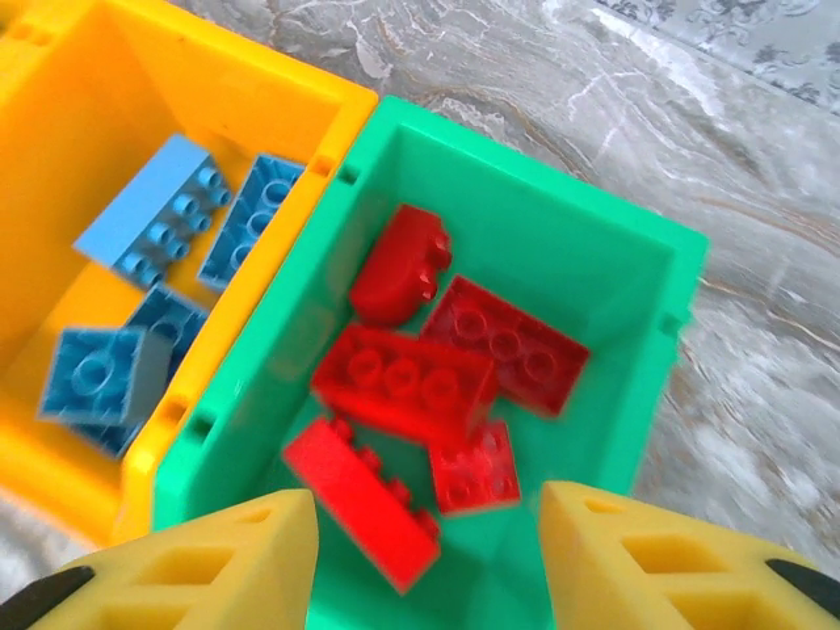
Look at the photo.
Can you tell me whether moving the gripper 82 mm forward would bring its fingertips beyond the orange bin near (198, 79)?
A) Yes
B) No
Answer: B)
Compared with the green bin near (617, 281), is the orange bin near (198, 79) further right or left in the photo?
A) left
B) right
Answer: A)
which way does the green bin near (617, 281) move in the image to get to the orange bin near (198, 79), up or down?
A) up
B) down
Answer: A)
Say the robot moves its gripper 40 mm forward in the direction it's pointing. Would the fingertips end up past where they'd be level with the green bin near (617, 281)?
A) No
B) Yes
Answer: A)
